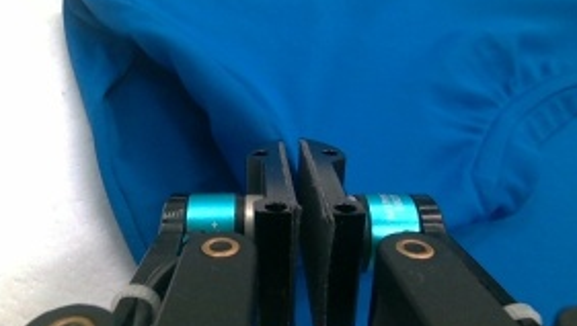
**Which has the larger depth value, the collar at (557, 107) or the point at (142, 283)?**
The collar at (557, 107)

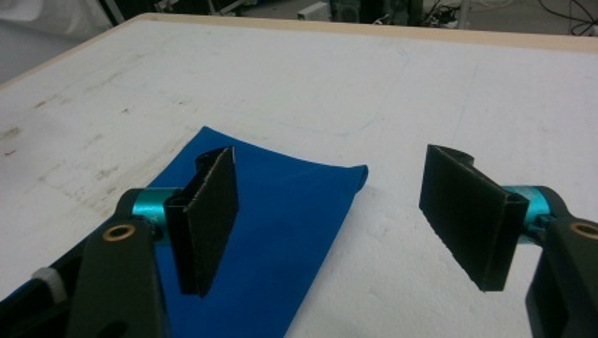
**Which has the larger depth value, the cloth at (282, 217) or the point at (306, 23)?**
The point at (306, 23)

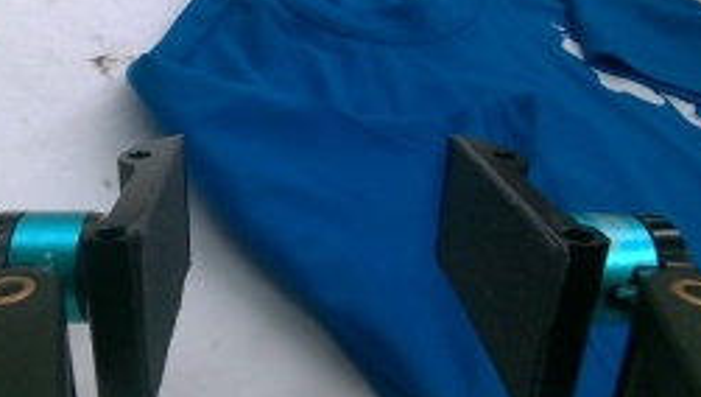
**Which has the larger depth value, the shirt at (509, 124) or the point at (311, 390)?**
The shirt at (509, 124)

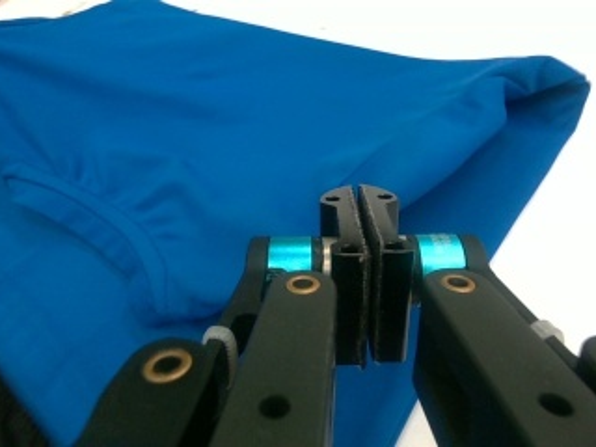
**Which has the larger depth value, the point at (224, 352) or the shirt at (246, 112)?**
The shirt at (246, 112)

